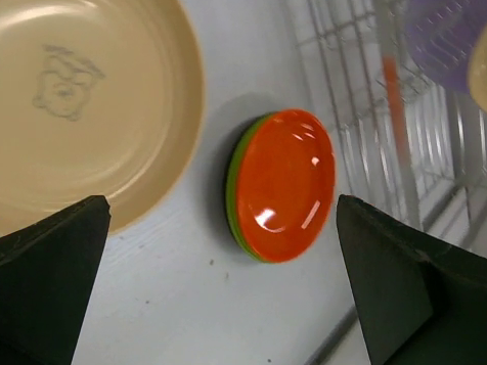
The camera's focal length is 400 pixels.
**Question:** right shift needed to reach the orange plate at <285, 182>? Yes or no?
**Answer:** Yes

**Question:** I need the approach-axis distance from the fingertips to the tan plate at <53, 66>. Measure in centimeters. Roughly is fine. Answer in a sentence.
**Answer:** Projected onto the approach axis, the distance from the fingertips to the tan plate at <53, 66> comes to 13 centimeters.

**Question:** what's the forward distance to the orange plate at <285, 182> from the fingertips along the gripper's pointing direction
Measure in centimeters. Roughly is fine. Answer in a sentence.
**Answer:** Only counting the approach direction, the orange plate at <285, 182> is forward of the fingertip plane by 16 centimeters.

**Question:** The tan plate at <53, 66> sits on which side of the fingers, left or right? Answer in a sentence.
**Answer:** The side of the gripper that the tan plate at <53, 66> is on is the left.

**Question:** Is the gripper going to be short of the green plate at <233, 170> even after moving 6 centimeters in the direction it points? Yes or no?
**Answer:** Yes

